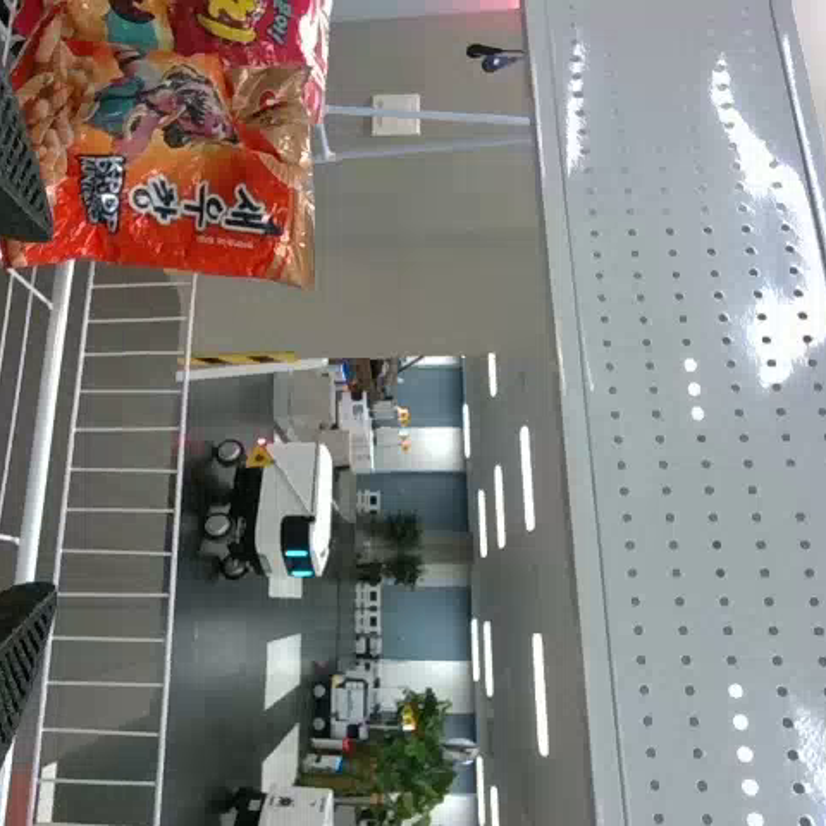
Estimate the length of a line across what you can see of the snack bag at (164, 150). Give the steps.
Real size ≈ 13.2 cm
Edges: (156, 265), (171, 54)
Apparent size = √((171 - 156)² + (265 - 54)²) = 212 px
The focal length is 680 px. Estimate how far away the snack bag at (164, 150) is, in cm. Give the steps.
Depth = focal length × real size / apparent size = 680 × 13.2 / 212 = 42.3 cm
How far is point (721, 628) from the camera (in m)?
0.38
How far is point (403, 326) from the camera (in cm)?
203.5
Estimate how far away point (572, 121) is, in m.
0.48
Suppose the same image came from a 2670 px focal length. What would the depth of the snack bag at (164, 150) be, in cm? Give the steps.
Depth = focal length × real size / apparent size = 2670 × 13.2 / 212 = 166.2 cm
